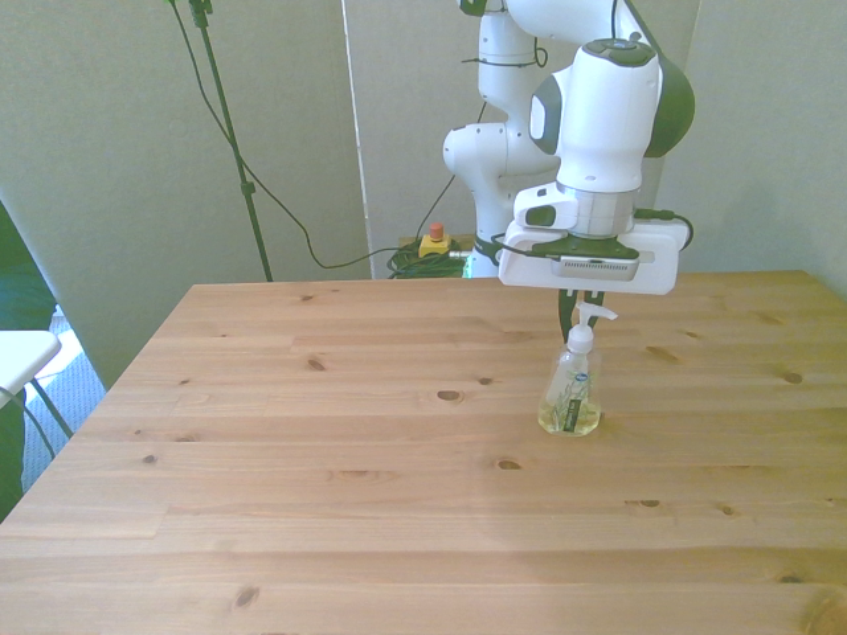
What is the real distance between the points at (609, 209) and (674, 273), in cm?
11.7
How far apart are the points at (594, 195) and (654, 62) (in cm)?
12.6
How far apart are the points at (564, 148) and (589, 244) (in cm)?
10.4
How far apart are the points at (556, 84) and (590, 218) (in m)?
0.151
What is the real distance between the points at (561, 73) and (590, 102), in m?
0.093
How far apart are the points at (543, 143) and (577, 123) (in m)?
0.069
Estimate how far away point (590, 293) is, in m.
0.615
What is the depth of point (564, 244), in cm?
58.5
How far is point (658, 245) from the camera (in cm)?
56.6
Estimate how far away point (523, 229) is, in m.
0.574
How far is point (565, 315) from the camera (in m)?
0.635
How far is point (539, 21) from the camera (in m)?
0.689
